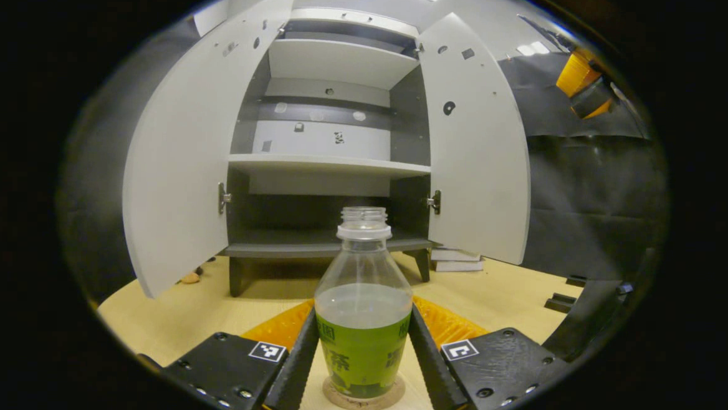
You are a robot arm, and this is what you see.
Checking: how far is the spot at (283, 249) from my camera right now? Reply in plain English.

The spot at (283, 249) appears at a camera distance of 0.352 metres.

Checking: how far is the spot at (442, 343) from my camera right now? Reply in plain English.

The spot at (442, 343) appears at a camera distance of 0.072 metres.

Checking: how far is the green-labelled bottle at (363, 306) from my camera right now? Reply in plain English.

The green-labelled bottle at (363, 306) appears at a camera distance of 0.090 metres.

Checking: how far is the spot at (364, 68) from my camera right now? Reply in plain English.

The spot at (364, 68) appears at a camera distance of 0.547 metres.

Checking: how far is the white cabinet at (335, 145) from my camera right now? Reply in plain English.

The white cabinet at (335, 145) appears at a camera distance of 0.651 metres.

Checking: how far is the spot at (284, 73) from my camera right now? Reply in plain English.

The spot at (284, 73) appears at a camera distance of 0.540 metres.

